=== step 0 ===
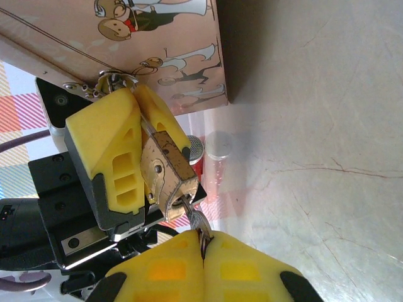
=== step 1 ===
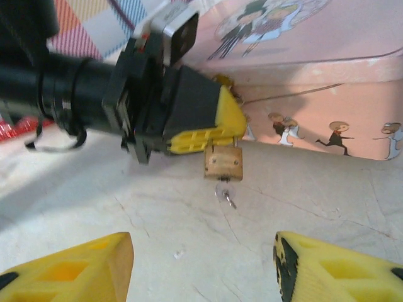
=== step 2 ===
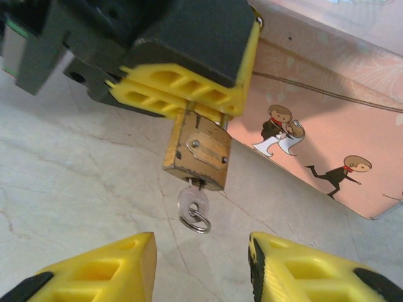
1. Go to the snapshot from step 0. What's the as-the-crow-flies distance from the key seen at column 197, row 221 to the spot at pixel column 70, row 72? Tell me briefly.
About 9.8 cm, straight-line.
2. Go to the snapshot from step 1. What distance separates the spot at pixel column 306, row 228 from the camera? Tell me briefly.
Approximately 19.4 cm.
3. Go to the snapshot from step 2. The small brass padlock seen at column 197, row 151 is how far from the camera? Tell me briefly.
Approximately 8.4 cm.
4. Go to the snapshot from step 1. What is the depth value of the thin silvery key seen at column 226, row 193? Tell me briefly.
The camera is 24.0 cm from the thin silvery key seen at column 226, row 193.
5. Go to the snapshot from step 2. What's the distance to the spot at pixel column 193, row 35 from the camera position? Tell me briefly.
About 7.1 cm from the camera.
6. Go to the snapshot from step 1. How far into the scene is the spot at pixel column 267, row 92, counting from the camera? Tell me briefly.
About 19.1 cm.
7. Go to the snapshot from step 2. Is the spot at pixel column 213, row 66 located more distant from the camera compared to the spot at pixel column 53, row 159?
No.
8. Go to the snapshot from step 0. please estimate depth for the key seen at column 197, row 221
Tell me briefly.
Somewhere near 9.3 cm.
